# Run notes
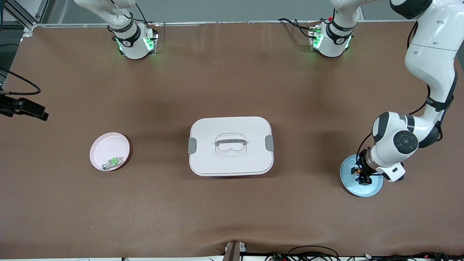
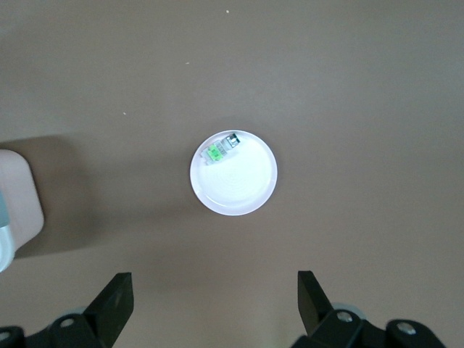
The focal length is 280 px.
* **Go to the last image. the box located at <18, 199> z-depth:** 53 cm
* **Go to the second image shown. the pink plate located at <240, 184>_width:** 19 cm
